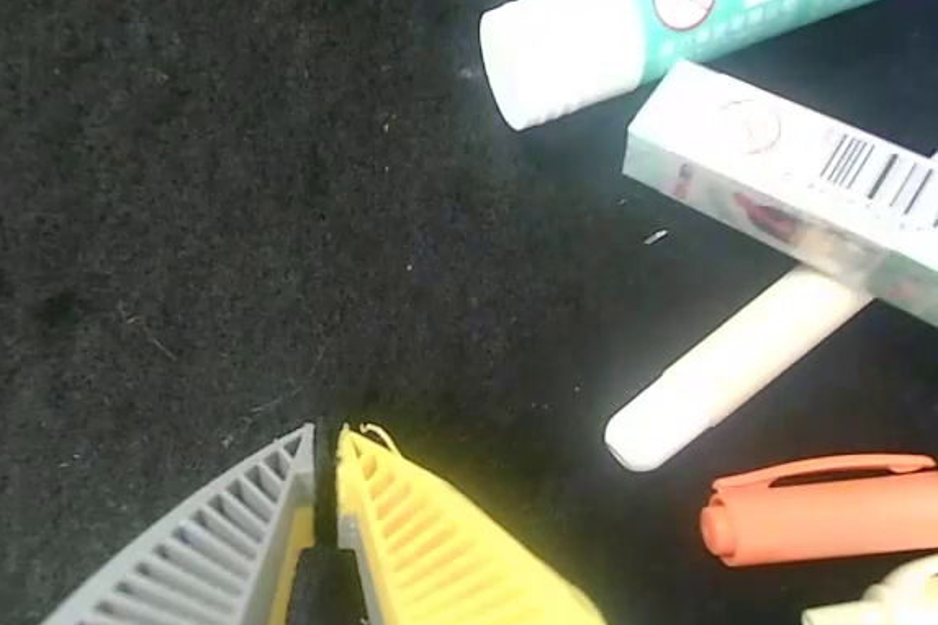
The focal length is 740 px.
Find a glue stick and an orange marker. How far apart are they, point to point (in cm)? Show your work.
Glue stick: pixel (575, 43), depth ≈ 14.3 cm
Orange marker: pixel (753, 521), depth ≈ 13.4 cm
Difference across the image ≈ 9.5 cm
Depth difference = 14.3 - 13.4 = 0.9 cm
Total distance = √(difference across the image² + depth difference²) = √(9.5² + 0.9²) = 9.5 cm
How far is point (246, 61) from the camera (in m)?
0.16
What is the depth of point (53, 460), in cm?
15.5
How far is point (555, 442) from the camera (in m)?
0.15
